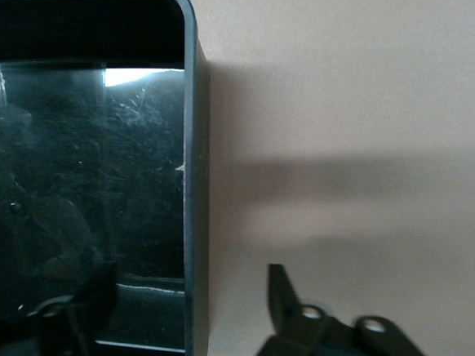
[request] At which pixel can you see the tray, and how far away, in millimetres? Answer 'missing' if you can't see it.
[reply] (191, 127), 112mm
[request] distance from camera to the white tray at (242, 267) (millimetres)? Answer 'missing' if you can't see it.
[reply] missing
